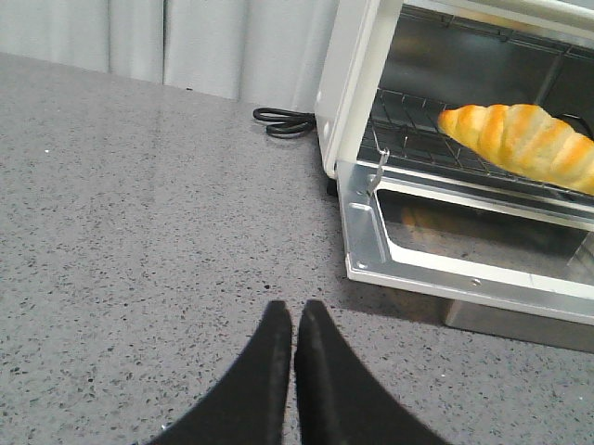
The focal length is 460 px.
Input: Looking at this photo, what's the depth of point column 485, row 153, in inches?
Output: 15.3 in
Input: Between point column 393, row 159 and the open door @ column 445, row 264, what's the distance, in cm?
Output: 16.4 cm
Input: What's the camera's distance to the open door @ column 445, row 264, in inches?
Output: 12.2 in
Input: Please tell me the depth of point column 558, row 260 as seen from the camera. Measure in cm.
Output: 42.6 cm
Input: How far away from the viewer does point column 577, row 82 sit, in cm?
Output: 56.6 cm
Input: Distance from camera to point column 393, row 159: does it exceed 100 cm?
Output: nope
